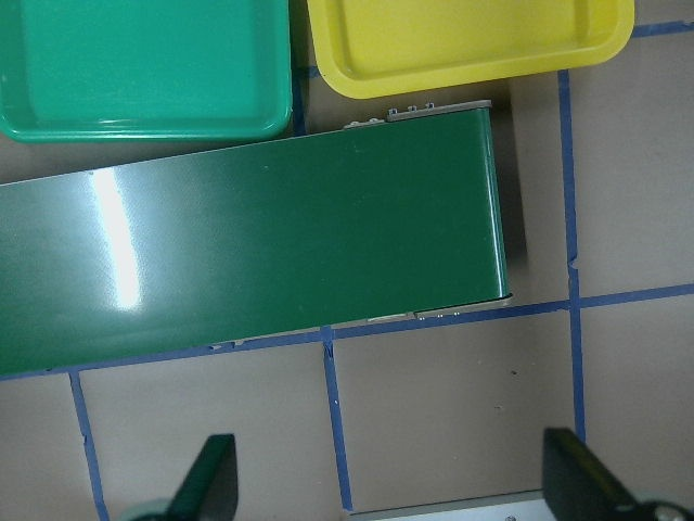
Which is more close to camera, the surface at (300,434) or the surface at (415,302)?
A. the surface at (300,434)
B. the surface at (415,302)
B
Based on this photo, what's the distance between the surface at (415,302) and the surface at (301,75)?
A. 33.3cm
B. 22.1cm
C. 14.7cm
B
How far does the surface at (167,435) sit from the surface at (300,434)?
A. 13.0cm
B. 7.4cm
A
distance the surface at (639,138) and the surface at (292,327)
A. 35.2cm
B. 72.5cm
A
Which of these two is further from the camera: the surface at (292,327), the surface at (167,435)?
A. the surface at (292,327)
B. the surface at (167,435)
B
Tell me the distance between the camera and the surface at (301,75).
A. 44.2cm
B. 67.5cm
A
